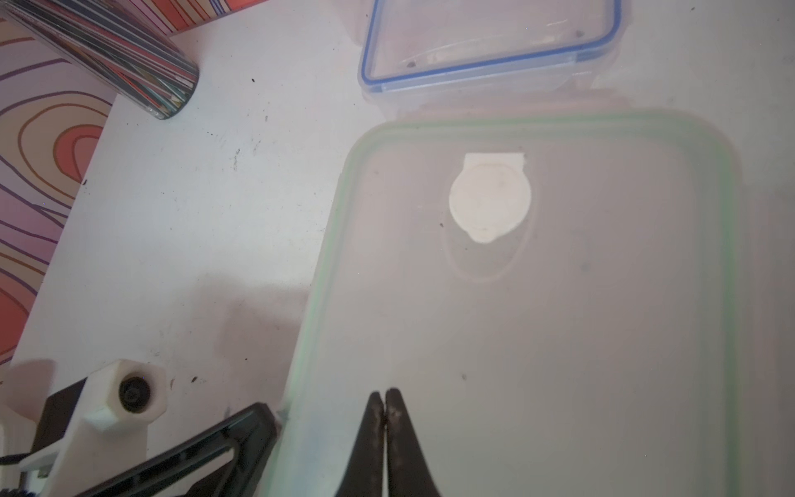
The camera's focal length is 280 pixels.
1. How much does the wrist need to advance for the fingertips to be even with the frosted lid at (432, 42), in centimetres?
20.9 centimeters
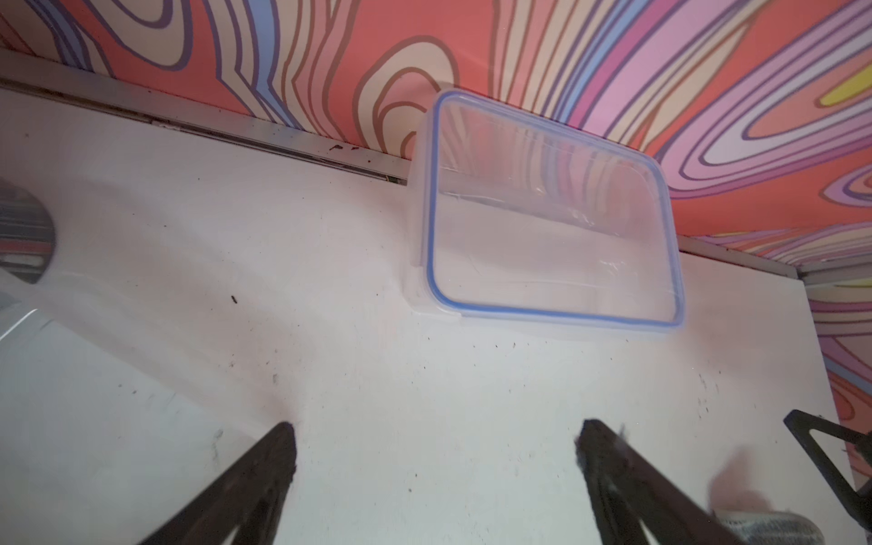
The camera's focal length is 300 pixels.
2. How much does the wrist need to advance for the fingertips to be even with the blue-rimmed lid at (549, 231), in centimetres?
25.8 centimeters
